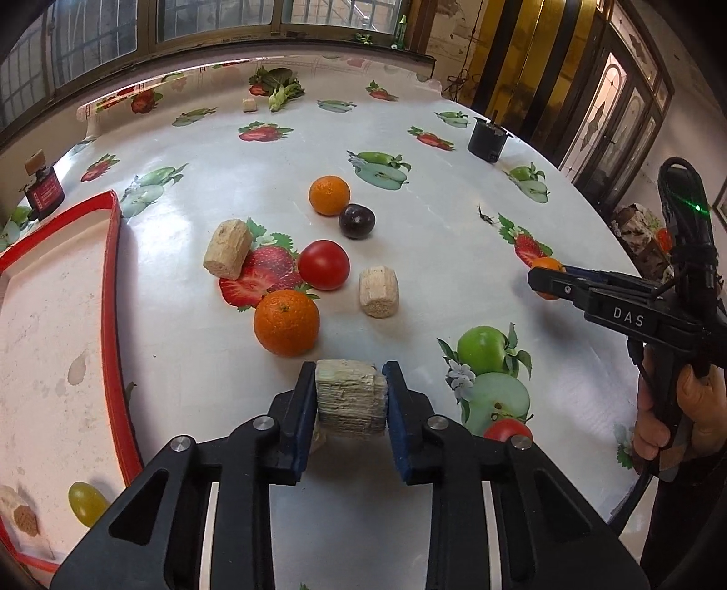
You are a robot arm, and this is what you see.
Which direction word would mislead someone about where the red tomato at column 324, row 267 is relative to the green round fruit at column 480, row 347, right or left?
Right.
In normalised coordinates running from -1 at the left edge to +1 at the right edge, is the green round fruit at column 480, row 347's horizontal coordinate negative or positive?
Positive.
